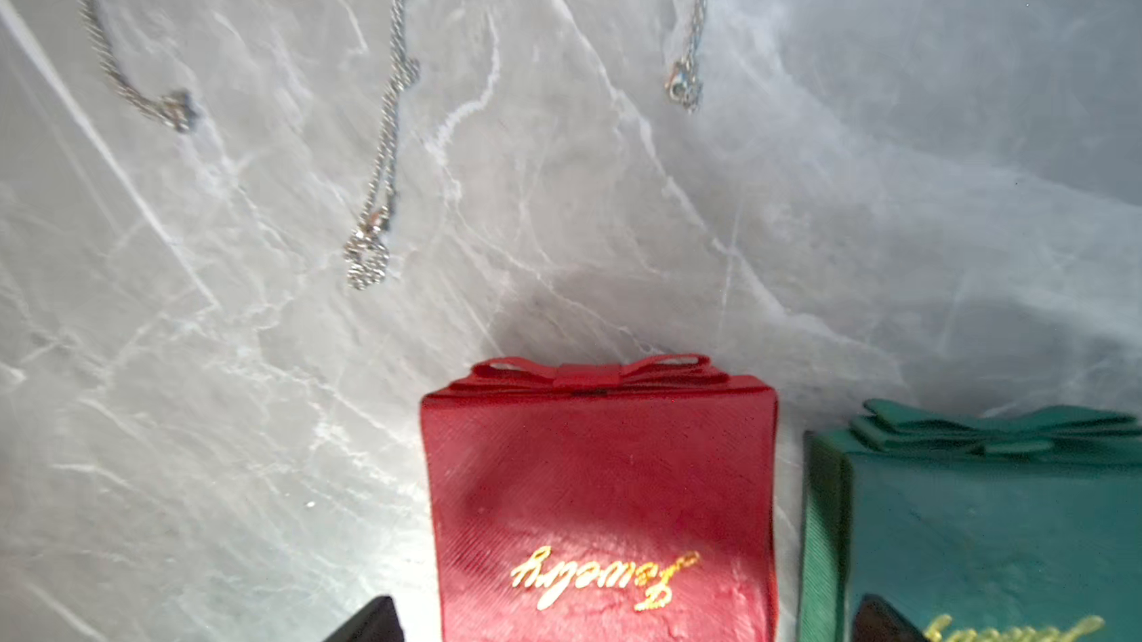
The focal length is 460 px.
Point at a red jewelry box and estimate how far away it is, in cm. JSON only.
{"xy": [600, 474], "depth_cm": 10.8}
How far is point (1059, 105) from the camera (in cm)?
13.0
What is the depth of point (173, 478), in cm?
14.9
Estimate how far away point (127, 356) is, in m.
0.14
